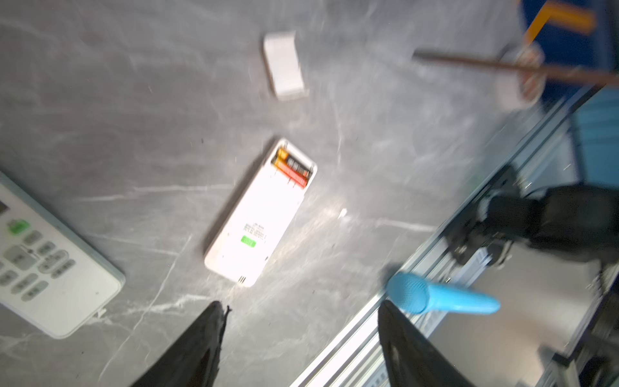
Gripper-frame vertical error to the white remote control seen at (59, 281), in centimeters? It's 4.3 centimeters down.
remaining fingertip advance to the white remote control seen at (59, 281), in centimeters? About 5.8 centimeters, forward only.
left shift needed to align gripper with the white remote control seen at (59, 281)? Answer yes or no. yes
